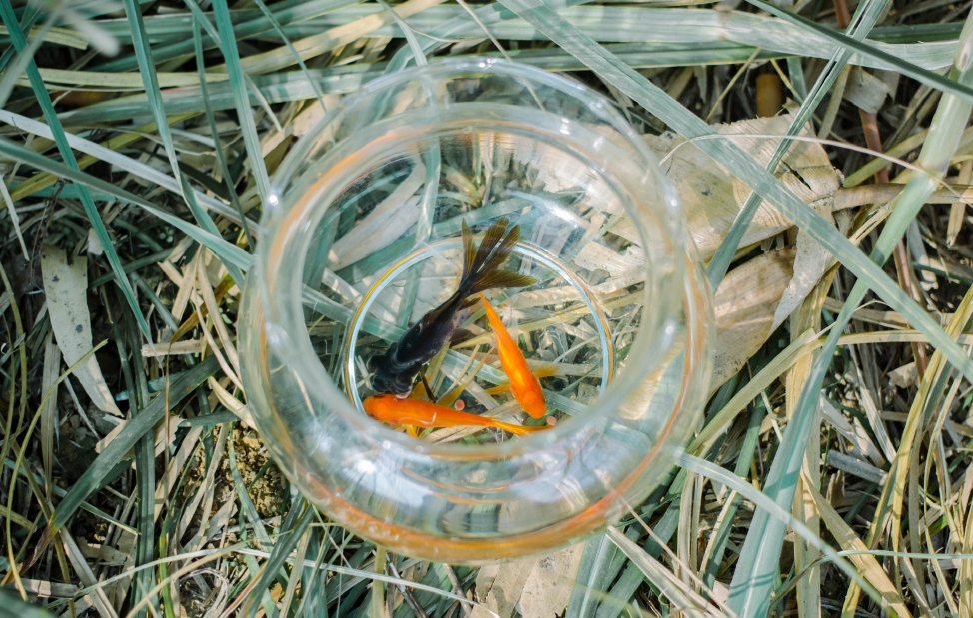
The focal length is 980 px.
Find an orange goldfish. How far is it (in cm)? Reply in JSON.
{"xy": [430, 414], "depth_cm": 28.4}
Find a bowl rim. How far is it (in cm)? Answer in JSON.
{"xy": [464, 450], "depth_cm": 25.2}
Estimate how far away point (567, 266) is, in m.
0.314
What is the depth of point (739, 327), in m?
0.301
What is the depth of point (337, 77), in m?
0.319
